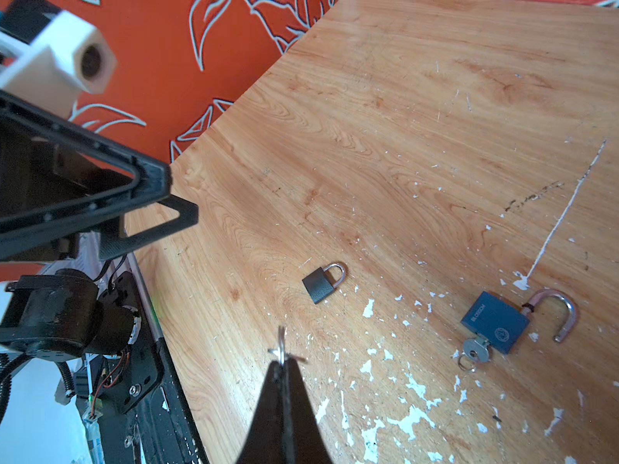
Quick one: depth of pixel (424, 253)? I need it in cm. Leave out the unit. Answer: 30.4
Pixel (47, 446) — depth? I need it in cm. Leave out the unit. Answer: 33.3
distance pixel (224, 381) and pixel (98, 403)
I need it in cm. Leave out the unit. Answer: 18.6
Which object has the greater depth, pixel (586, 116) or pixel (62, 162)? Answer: pixel (586, 116)
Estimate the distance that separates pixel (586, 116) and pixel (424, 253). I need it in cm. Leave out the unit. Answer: 22.8
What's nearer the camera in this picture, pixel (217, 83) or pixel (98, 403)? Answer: pixel (98, 403)
